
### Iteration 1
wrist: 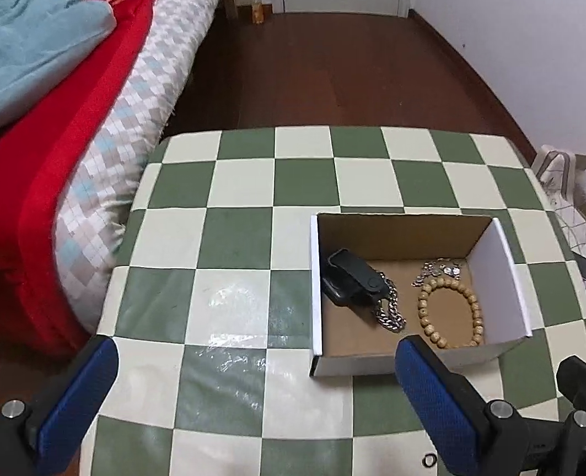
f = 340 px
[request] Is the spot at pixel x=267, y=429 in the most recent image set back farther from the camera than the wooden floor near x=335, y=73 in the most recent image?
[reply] no

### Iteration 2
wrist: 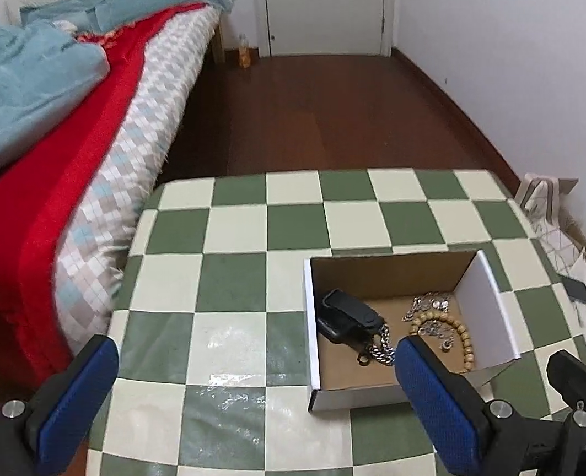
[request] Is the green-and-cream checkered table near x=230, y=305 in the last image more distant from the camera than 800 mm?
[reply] no
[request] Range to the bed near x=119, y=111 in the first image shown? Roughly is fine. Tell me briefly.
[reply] Depth: 482 mm.
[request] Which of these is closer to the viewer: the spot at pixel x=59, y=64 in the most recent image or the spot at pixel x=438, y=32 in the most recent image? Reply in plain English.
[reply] The spot at pixel x=59, y=64 in the most recent image, it seems.
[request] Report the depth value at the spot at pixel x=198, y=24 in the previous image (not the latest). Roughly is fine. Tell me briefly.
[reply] 821 mm from the camera.
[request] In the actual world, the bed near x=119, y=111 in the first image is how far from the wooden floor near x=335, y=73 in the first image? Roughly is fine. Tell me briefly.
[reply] I get 1167 mm.
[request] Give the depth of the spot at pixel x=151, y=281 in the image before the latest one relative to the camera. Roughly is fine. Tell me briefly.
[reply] Looks like 326 mm.
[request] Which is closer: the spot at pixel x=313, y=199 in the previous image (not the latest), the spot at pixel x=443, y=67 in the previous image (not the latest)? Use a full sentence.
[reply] The closer one is the spot at pixel x=313, y=199 in the previous image (not the latest).
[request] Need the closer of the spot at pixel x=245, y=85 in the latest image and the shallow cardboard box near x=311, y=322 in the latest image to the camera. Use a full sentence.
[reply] The closer one is the shallow cardboard box near x=311, y=322 in the latest image.
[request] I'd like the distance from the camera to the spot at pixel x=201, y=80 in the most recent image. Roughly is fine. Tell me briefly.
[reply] Estimated at 1841 mm.
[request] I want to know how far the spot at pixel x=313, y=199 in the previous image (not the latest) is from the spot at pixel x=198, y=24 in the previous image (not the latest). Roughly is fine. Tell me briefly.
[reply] Looks like 782 mm.
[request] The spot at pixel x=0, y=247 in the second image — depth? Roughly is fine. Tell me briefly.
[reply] It's roughly 324 mm from the lens.
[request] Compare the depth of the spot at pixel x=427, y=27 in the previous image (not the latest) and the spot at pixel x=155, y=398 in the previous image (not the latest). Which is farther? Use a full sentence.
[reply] The spot at pixel x=427, y=27 in the previous image (not the latest) is the more distant one.
